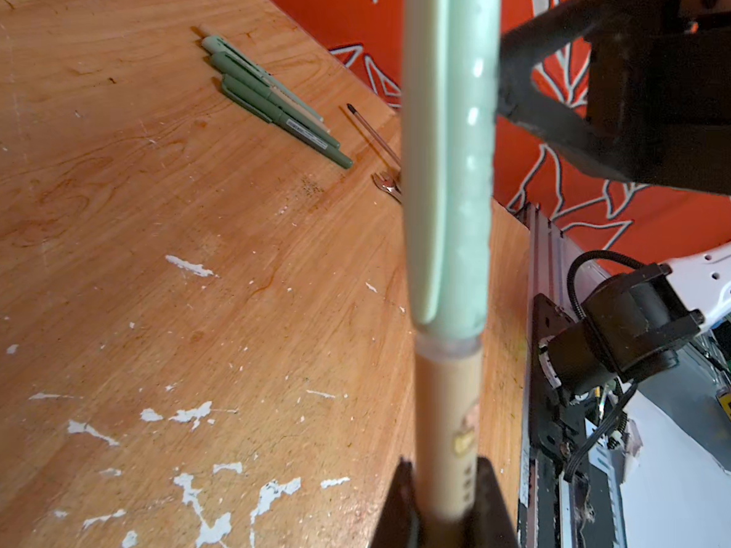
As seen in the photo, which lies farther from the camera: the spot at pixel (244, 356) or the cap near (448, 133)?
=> It would be the spot at pixel (244, 356).
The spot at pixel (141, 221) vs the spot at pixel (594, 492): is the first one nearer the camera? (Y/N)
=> Y
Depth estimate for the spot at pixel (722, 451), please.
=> Estimated at 559 millimetres.
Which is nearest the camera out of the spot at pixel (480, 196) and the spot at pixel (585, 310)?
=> The closer one is the spot at pixel (480, 196).
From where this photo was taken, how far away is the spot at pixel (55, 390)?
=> It's about 230 millimetres away.
